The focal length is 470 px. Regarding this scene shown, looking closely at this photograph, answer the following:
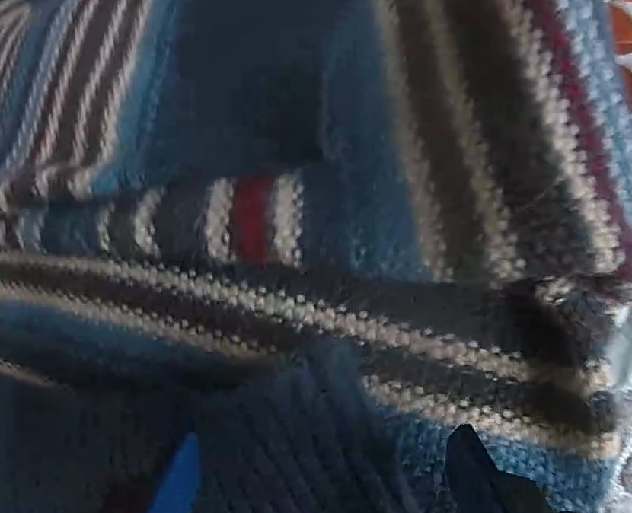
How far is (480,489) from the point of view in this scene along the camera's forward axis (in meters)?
0.08

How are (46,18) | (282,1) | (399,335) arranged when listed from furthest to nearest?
1. (46,18)
2. (282,1)
3. (399,335)

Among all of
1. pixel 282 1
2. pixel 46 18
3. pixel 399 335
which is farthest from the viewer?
pixel 46 18

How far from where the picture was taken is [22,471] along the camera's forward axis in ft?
0.53

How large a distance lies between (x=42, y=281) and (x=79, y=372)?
47mm

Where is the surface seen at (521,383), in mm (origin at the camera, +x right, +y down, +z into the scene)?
(60, 36, 122)

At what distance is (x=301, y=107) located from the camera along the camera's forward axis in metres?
0.15

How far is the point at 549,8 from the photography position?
0.11 m

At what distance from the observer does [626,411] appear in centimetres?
11.8

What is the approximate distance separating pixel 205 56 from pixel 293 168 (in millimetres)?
62

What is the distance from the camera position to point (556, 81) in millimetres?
107

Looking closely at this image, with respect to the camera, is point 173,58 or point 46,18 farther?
point 46,18

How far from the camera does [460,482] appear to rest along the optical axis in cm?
9.6

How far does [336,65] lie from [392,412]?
0.11 m

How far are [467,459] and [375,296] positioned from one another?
0.196ft

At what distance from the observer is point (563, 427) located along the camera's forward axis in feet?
0.37

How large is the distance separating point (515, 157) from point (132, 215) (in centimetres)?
12.5

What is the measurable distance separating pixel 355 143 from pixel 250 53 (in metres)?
0.06

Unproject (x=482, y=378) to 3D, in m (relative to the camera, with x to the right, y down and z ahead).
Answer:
(0.048, 0.035, 0.126)

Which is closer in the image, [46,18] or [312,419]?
[312,419]

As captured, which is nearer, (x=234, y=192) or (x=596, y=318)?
(x=596, y=318)

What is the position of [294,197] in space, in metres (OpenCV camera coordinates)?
(-0.007, -0.018, 0.143)

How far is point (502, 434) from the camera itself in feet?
0.39
